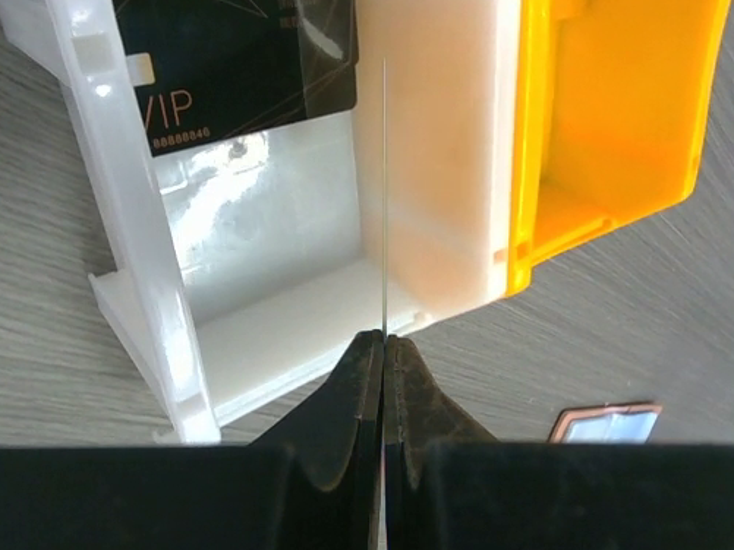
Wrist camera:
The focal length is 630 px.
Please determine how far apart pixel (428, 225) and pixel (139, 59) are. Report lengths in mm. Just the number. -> 112
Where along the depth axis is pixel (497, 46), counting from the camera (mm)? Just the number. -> 177
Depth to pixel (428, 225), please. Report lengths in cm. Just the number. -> 23.5
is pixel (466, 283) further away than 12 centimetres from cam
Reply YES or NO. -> YES
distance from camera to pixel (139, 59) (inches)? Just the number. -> 7.0
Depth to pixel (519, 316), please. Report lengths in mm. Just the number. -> 382
